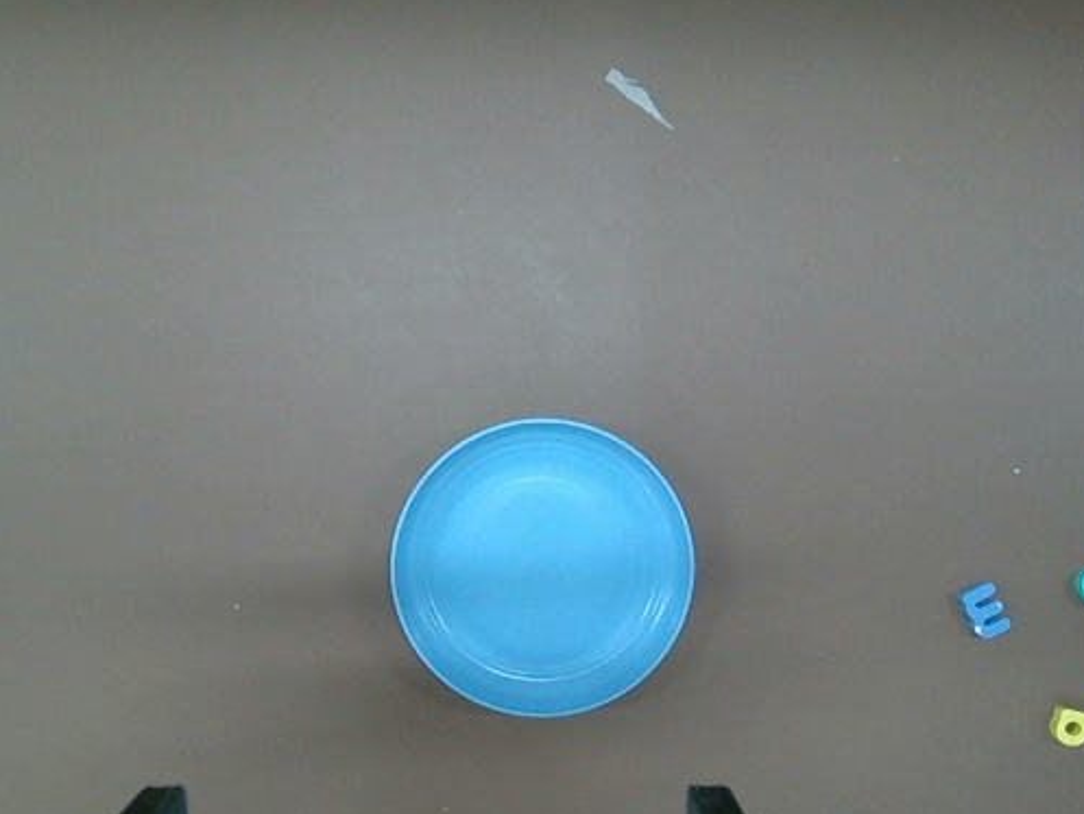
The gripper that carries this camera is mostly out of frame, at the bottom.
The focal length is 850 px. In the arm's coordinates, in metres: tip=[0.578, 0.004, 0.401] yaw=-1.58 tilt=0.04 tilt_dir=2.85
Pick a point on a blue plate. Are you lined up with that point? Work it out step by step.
Blue plate: pixel (542, 561)
Where the gripper would land: (484, 502)
Gap right in the picture ≈ 0.037 m
Gap up in the picture ≈ -0.041 m
Picture right, in the arm's axes = (cos(yaw), sin(yaw)) = (cos(-1.58), sin(-1.58)) = (-0.009, -1.000)
Picture up, in the arm's axes = (-sin(yaw), cos(yaw)) = (1.000, -0.009)
Move = gap right · picture right + gap up · picture up = 0.037 · (-0.009, -1.000) + (-0.041) · (1.000, -0.009) = (-0.041, -0.037) m
New position = tip + move = (0.578, 0.004) + (-0.041, -0.037) = (0.537, -0.033) m
Distance to move = √((-0.041)² + (-0.037)²) = 0.055 m
Lined up (within 0.02 m)? 0.055 ≥ 0.02, so no
